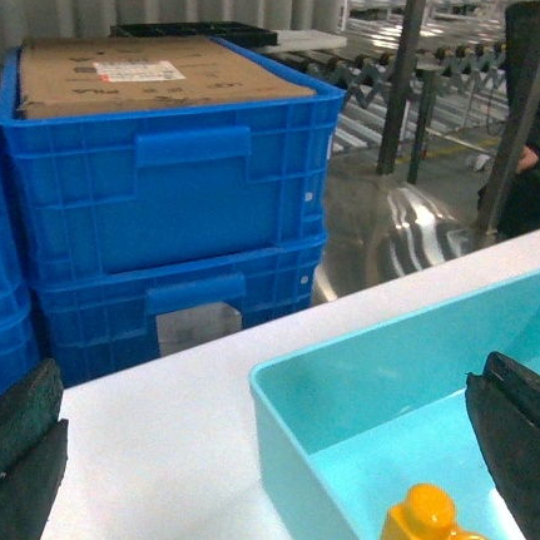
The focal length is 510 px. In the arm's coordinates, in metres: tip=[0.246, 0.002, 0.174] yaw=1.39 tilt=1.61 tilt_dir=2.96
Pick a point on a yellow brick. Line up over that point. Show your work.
Yellow brick: at (424, 518)
Spot straight below the gripper: below the image
Error right in the image: about 0.095 m
Error up in the image: about 0.093 m
Image right, in the arm's axes = (cos(yaw), sin(yaw)) = (cos(1.39), sin(1.39)) = (0.180, 0.984)
Image up, in the arm's axes = (-sin(yaw), cos(yaw)) = (-0.984, 0.180)
Move = error right * image right + error up * image up = 0.095 * (0.180, 0.984) + 0.093 * (-0.984, 0.180) = (-0.074, 0.110) m
Target = tip + move = (0.246, 0.002) + (-0.074, 0.110) = (0.172, 0.112) m
Length of the move = sqrt((-0.074)^2 + 0.110^2) = 0.133 m
Already lined up (within 0.02 m)? 0.133 >= 0.02, so no
